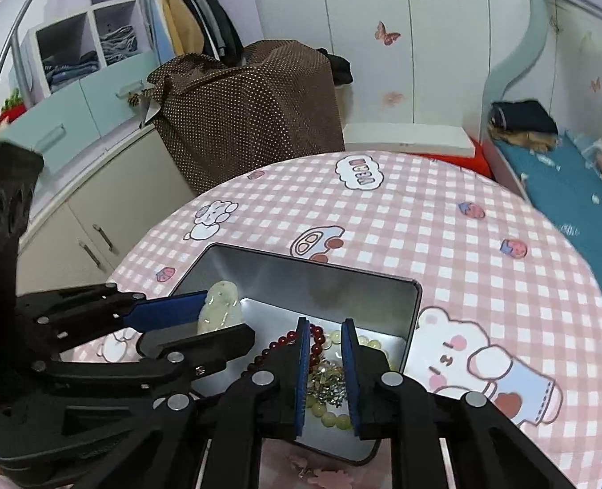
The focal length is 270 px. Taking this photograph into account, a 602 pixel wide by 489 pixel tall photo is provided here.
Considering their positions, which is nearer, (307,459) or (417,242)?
(307,459)

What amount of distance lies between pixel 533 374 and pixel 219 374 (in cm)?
23.0

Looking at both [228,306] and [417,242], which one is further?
[417,242]

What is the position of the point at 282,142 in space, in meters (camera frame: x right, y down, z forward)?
(-0.056, -0.292, 0.752)

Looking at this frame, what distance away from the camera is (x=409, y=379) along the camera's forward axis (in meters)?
0.075

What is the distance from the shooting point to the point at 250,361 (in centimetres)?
18.7

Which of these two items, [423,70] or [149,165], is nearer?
[149,165]

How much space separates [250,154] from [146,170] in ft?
1.258

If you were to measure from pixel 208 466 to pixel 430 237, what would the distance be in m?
0.252

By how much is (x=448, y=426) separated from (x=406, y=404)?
1.6cm

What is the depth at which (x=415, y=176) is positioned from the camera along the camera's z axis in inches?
12.64

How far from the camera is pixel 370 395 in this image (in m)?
0.073

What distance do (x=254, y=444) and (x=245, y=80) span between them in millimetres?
791

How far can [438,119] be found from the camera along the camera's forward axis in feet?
3.941

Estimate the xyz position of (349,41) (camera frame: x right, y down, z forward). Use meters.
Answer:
(0.216, -1.006, 1.064)

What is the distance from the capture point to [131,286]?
11.19 inches

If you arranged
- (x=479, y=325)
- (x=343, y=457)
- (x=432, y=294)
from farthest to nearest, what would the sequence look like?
(x=432, y=294), (x=479, y=325), (x=343, y=457)

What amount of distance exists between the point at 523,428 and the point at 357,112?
4.872 feet

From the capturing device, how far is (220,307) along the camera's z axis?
14.8 cm

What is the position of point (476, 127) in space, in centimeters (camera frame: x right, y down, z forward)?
(91.1, -63.9, 114.1)

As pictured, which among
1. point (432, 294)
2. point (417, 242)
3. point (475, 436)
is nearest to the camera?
point (475, 436)

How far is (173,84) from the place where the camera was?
2.485ft

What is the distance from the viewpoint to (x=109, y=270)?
69.3 cm
